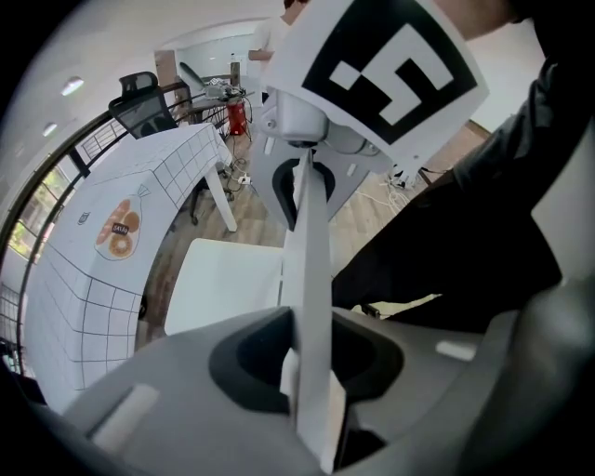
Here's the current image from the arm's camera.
Question: Which is closer: the spot at pixel (x=235, y=323), the spot at pixel (x=370, y=218)?
Answer: the spot at pixel (x=235, y=323)

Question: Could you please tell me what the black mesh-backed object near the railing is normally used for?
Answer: It is an office chair, which is normally used for sitting on, such as while working at a desk.

Question: The spot at pixel (x=372, y=214) further away than the spot at pixel (x=309, y=257)?
Answer: yes

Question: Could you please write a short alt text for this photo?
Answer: Fisheye view from a grey gripper with a black-and-white square marker, showing a person in dark clothing and a table with a white grid-patterned cloth in a room with a wood-look floor.

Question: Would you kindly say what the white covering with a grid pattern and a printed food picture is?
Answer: It appears to be a tablecloth draped over a table.

Question: From the camera, how far is the spot at pixel (x=210, y=132)?
Answer: 44.2 cm

Question: In this picture, how far from the camera is the spot at pixel (x=311, y=278)?
Answer: 9.3 cm

